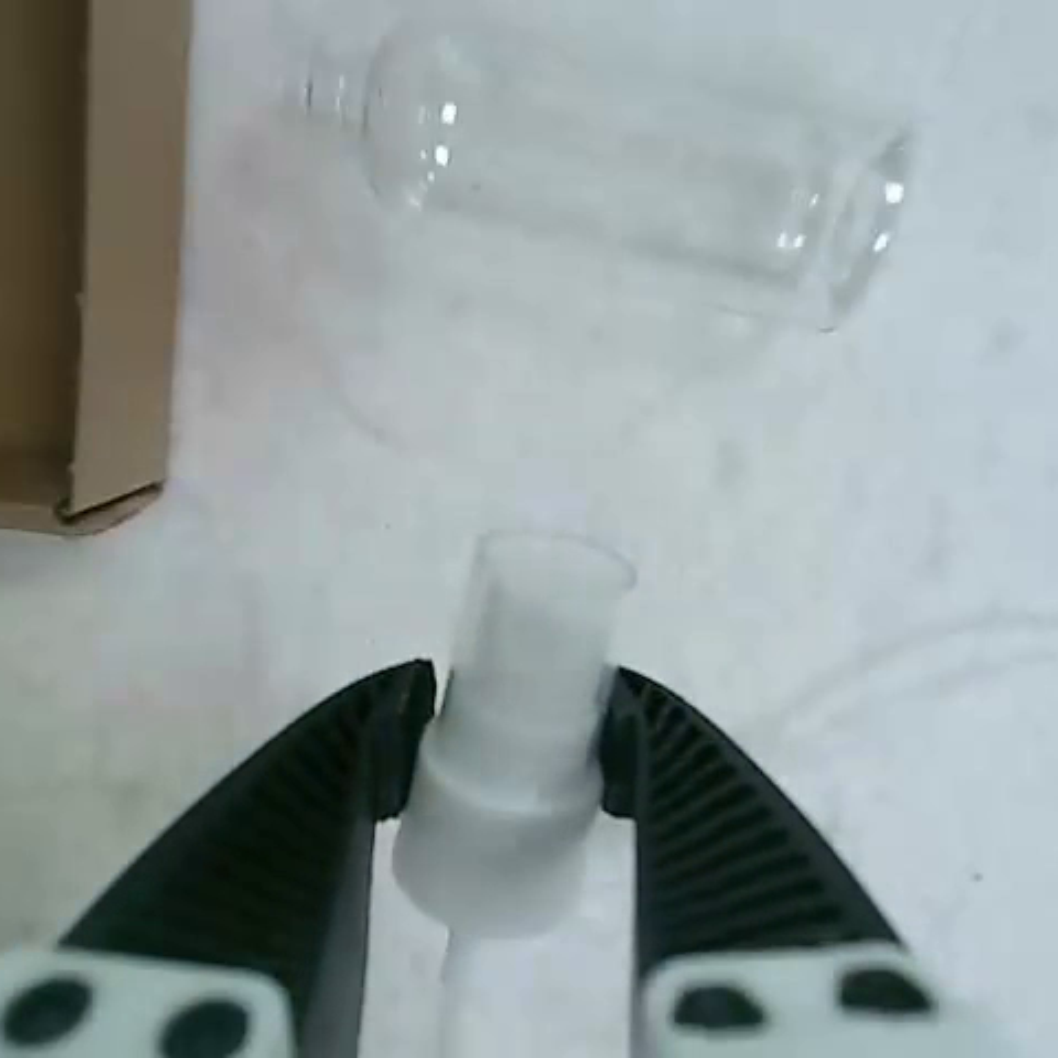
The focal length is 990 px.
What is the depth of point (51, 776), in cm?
23.9
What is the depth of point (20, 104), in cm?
20.5
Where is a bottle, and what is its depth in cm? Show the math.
Position in the image: (763, 199)
Endpoints: (298, 71), (890, 235)
Size in pixels = sqrt((890 - 298)^2 + (235 - 71)^2) = 614 px
Actual size ≈ 12.8 cm
Distance from the camera = focal length * actual size / size in pixels = 990 * 12.8 / 614 = 20.6 cm
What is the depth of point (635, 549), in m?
0.227
